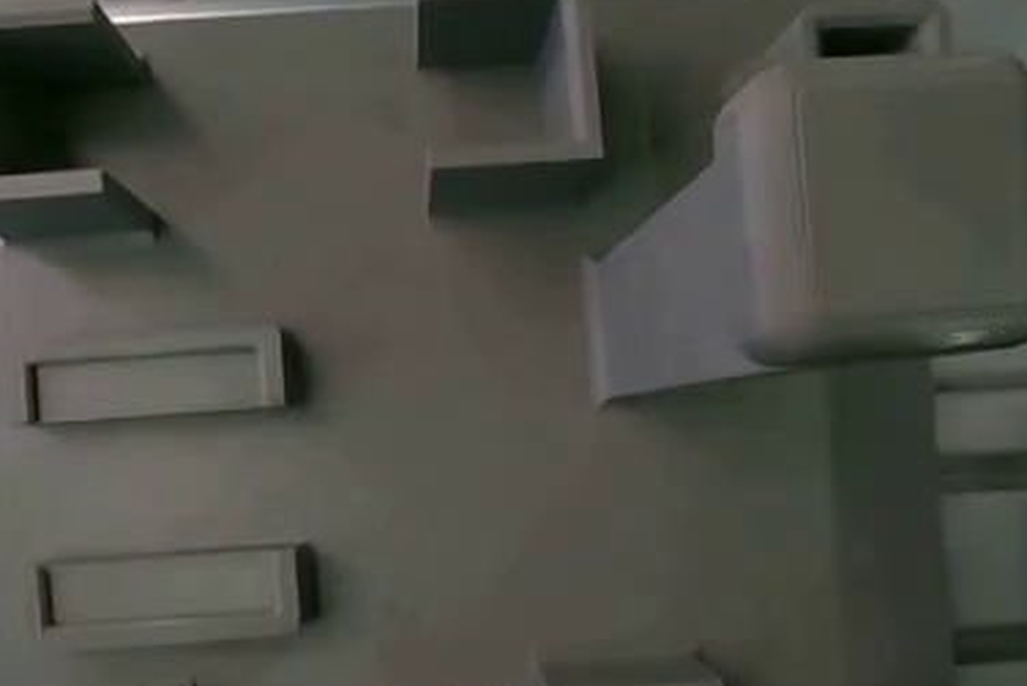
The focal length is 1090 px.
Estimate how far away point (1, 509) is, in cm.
23.5
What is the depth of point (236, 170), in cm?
23.7
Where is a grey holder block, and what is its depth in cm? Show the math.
Location: (9, 69)
Opposite edges: (30, 0), (44, 237)
Size in the image = √((44 - 30)² + (237 - 0)²) = 237 px
Physical size ≈ 4.7 cm
Distance = focal length × physical size / size in the image = 1090 × 4.7 / 237 = 21.6 cm
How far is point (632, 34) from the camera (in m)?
0.241
